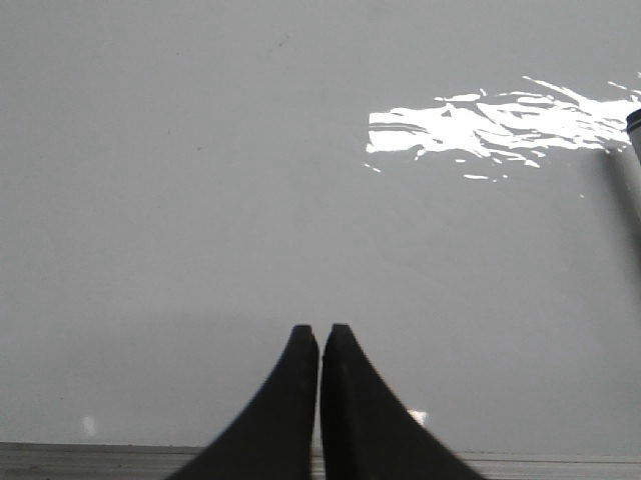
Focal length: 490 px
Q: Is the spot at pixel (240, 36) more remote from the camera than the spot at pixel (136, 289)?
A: Yes
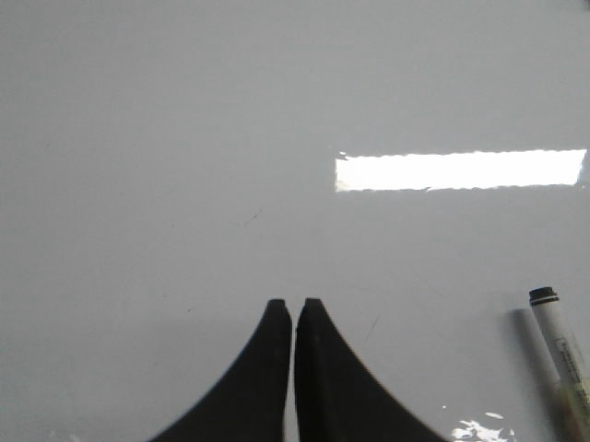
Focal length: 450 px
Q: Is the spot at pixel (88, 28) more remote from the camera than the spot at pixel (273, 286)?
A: Yes
